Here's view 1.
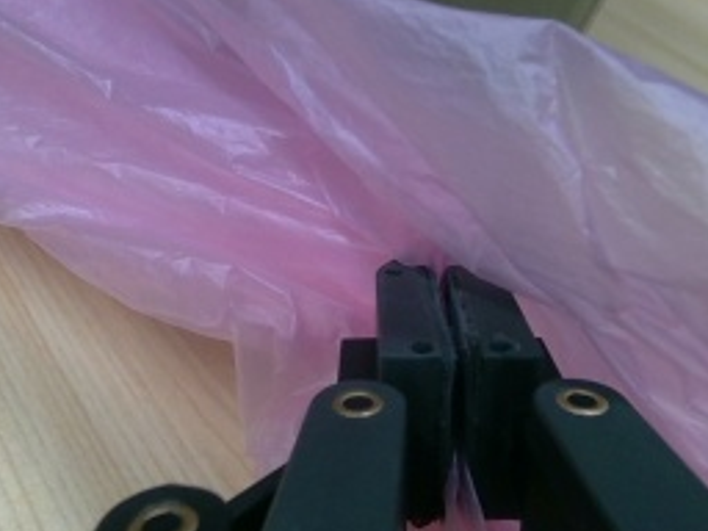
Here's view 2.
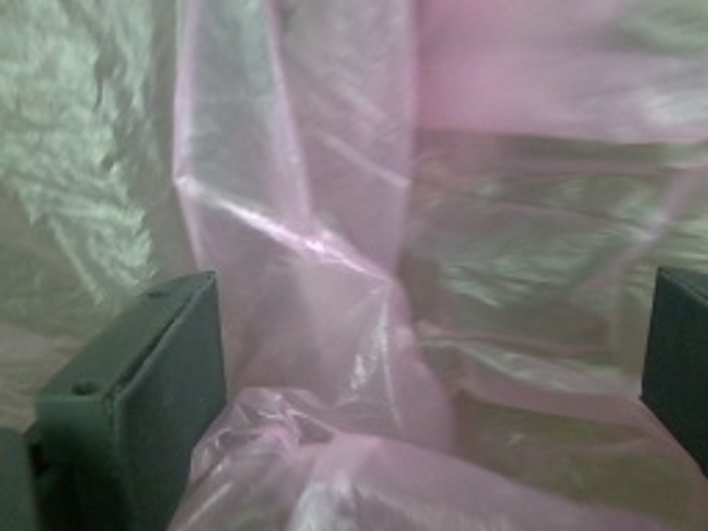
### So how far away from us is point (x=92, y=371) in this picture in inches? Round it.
3 inches

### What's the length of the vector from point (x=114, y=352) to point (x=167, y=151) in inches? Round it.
7 inches

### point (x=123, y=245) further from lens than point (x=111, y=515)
Yes

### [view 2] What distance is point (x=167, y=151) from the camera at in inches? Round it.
10 inches

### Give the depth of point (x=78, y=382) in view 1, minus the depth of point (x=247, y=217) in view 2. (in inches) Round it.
-4 inches

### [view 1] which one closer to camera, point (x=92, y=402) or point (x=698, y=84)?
Point (x=92, y=402)

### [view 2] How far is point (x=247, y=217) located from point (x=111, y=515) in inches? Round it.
7 inches

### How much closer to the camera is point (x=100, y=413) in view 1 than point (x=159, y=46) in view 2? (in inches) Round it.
4 inches

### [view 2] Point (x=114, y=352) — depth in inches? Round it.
3 inches

